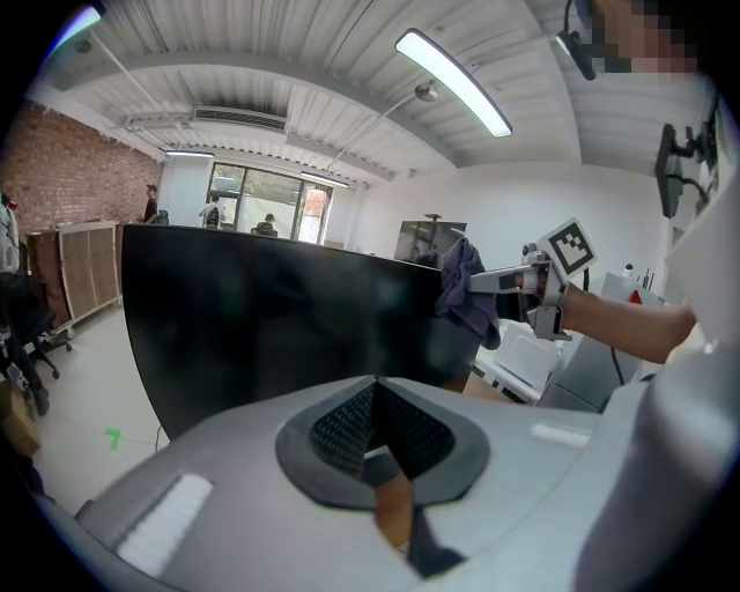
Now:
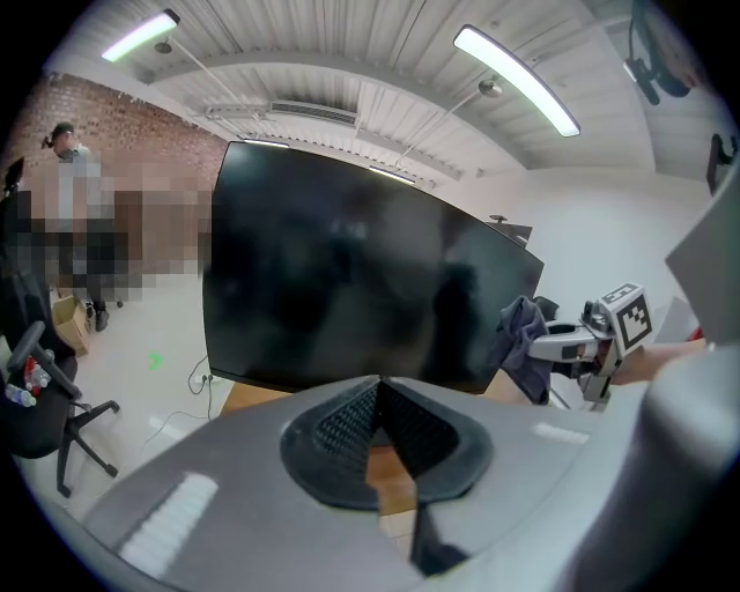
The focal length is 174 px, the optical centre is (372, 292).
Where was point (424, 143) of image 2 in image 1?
[357, 146]
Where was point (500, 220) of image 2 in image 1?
[435, 218]
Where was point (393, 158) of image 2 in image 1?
[325, 163]
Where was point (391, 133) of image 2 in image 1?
[322, 137]
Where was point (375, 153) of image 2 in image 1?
[306, 157]
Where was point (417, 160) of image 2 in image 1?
[350, 163]
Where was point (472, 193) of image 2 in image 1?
[405, 193]
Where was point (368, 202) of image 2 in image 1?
[315, 295]
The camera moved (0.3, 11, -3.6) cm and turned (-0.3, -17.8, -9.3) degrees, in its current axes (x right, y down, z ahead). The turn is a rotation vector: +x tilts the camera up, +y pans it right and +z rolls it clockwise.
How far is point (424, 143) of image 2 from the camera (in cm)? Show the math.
Match in image 1: (357, 146)
Lens distortion: too large to triangulate
Estimated depth ≈ 254.6 cm
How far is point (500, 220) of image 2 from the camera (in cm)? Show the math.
Match in image 1: (435, 218)
Lens distortion: too large to triangulate
Estimated depth ≈ 188.3 cm
